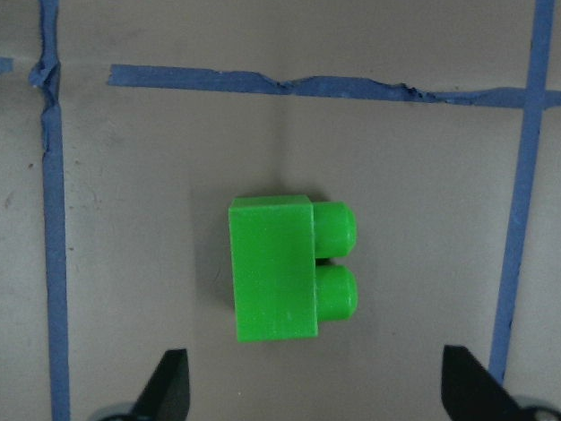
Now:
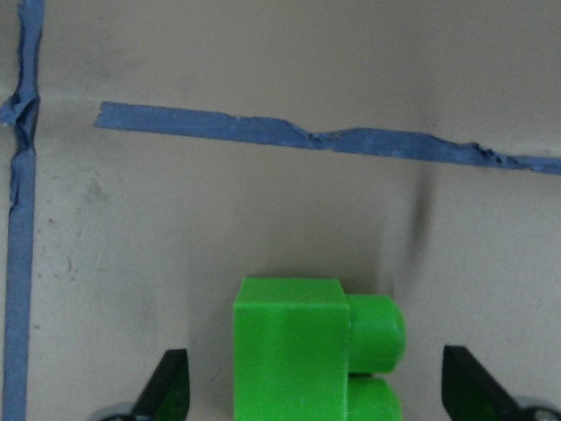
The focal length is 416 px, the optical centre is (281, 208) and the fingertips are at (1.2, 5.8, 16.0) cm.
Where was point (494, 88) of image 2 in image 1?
[416, 40]
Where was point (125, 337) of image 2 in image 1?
[143, 251]
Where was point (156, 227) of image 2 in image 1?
[162, 162]
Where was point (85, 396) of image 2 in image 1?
[115, 300]
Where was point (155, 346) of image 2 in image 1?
[167, 255]
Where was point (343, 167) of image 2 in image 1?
[305, 107]
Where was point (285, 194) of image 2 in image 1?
[261, 131]
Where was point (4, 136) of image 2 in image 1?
[34, 96]
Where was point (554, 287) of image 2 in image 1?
[465, 191]
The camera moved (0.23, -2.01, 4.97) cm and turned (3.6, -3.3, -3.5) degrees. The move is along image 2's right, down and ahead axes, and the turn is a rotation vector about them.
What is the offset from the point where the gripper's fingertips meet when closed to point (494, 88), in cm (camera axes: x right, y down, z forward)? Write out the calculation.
In image 1: (416, 40)
Lens distortion: small
Corrected for the turn = (416, 40) rotated by (-3.6, 3.3, 3.5) degrees = (449, 76)
Shift in x = 449 - 494 = -45 px
Pixels from centre = 449 - 281 = 168 px
Depth = (focal length · move right - pixels from centre · move ahead) / shift = (416 · 0.23 - 168 · 4.97) / (-45) = (95.68 - 834.96) / (-45) = -739.28 / (-45) = 16.4 cm
Right of the camera = (x - centre x) · depth / focal length = (494 - 281) · 16.4 / 416 = 8.4 cm
Down from the camera = (y - centre y) · depth / focal length = (88 - 208) · 16.4 / 416 = -4.7 cm
Offset = (right, down, depth) - fingertips = (8.4, -4.7, 16.4) - (1.2, 5.8, 16.0) = (7.2, -10.5, 0.4) cm
Between the fingers? no
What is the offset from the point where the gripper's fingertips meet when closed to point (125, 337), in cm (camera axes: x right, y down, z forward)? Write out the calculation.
In image 1: (143, 251)
Lens distortion: small
Corrected for the turn = (143, 251) rotated by (-3.6, 3.3, 3.5) degrees = (165, 269)
Shift in y = 269 - 337 = -68 px
Pixels from centre = 269 - 208 = 61 px
Depth = (focal length · move down - pixels from centre · move ahead) / shift = (416 · (-2.01) - 61 · 4.97) / (-68) = (-836.16 - 303.17) / (-68) = -1139.33 / (-68) = 16.8 cm
Right of the camera = (x - centre x) · depth / focal length = (125 - 281) · 16.8 / 416 = -6.3 cm
Down from the camera = (y - centre y) · depth / focal length = (337 - 208) · 16.8 / 416 = 5.2 cm
Offset = (right, down, depth) - fingertips = (-6.3, 5.2, 16.8) - (1.2, 5.8, 16.0) = (-7.5, -0.6, 0.8) cm
Between the fingers? no
